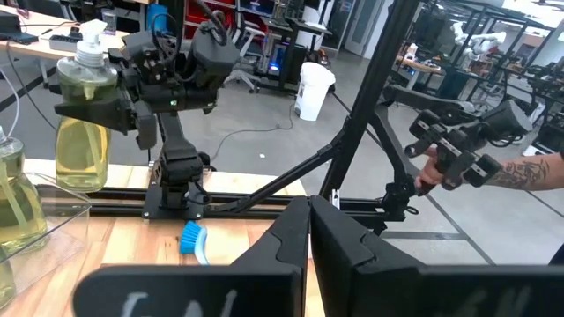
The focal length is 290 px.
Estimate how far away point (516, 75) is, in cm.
417.0
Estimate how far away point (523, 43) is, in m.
4.038
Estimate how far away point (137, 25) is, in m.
3.635
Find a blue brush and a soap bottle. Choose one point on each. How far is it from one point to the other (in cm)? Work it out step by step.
Blue brush: pixel (195, 233), depth ≈ 58.2 cm
Soap bottle: pixel (86, 76), depth ≈ 34.9 cm
Offset in the image plane ≈ 26.1 cm
Depth offset = 58.2 − 34.9 = 23.3 cm
Straight-line distance = √(offset in the image plane² + depth offset²) = √(26.1² + 23.3²) = 35.0 cm
